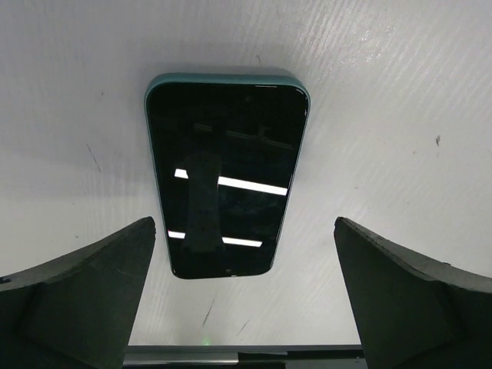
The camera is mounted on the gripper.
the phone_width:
7.0 cm
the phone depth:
13.8 cm
